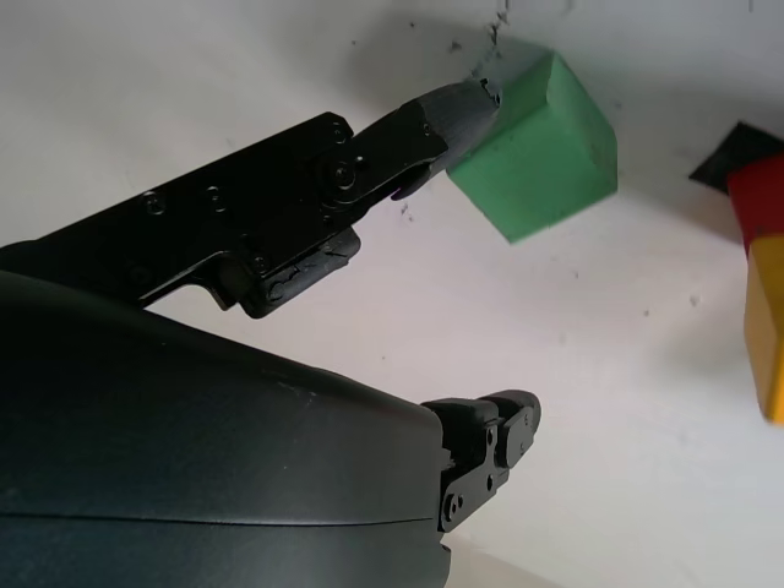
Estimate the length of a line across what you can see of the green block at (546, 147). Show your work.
Physical size ≈ 6.5 cm
Opposite edges: (473, 200), (599, 110)
Apparent size = √((599 - 473)² + (200 - 110)²) = 155 px
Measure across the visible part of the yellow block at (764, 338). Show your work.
Physical size ≈ 6.2 cm
Opposite edges: (764, 238), (764, 414)
Apparent size = 414 - 238 = 176 px
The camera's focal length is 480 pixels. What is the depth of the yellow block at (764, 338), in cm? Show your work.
Distance from the camera = focal length × physical size / apparent size = 480 × 6.2 / 176 = 16.9 cm
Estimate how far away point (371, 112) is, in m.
0.24
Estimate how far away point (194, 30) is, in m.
0.24
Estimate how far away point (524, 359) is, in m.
0.34
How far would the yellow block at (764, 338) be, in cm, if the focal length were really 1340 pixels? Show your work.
Distance from the camera = focal length × physical size / apparent size = 1340 × 6.2 / 176 = 47.2 cm
